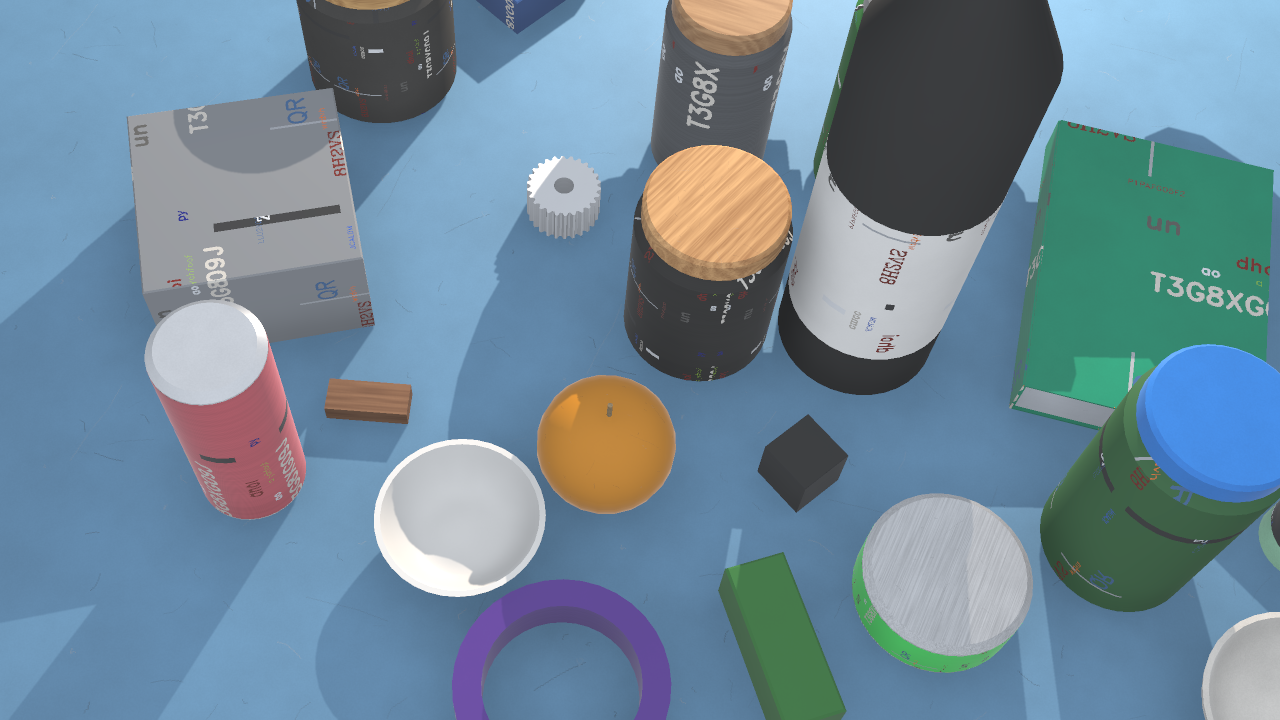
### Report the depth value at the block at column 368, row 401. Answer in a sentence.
The block at column 368, row 401 is at a depth of 76.7 centimetres.

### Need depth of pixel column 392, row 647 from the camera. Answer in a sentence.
The camera depth at pixel column 392, row 647 is 71.4 centimetres.

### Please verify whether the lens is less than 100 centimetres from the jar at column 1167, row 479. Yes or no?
Yes

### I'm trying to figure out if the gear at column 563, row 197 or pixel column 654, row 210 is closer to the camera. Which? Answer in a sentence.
Of the gear at column 563, row 197 and pixel column 654, row 210, the one in front from the camera's view is pixel column 654, row 210.

